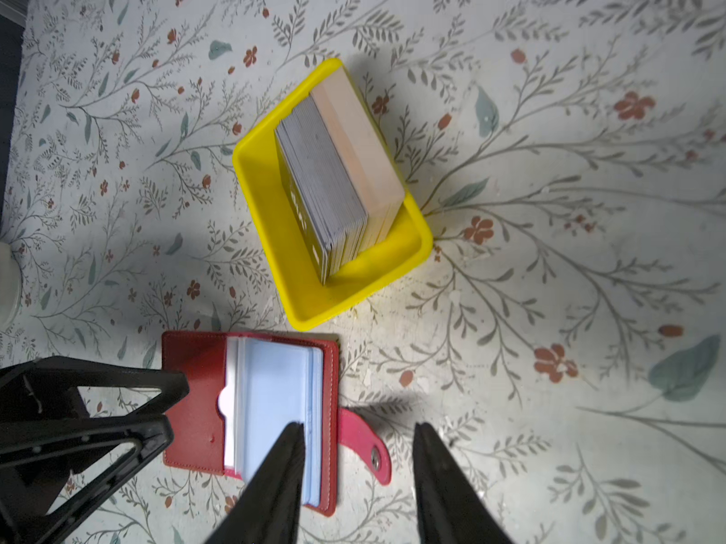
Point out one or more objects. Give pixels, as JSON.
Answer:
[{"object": "yellow tray", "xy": [353, 291]}, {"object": "holder", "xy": [193, 400]}]

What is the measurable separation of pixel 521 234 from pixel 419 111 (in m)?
0.097

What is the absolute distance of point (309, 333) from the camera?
224 millimetres

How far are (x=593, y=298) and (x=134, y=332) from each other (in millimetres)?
379

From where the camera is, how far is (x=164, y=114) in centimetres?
31.0

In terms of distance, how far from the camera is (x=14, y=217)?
448 mm

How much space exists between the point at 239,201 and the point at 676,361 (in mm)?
289

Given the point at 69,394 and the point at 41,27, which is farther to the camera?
the point at 41,27

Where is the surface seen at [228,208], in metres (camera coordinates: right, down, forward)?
(-0.117, -0.052, 0.263)

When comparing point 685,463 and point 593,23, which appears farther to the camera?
point 593,23

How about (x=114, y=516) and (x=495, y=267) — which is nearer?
(x=495, y=267)

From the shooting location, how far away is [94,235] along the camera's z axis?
35.1 centimetres

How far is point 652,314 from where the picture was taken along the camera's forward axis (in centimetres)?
14.2

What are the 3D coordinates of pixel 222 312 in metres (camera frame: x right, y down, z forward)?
(-0.119, 0.032, 0.259)

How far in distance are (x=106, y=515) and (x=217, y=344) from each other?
0.748 ft

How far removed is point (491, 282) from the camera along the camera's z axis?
17.2 cm

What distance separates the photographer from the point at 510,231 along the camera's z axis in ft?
0.557

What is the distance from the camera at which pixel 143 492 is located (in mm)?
284
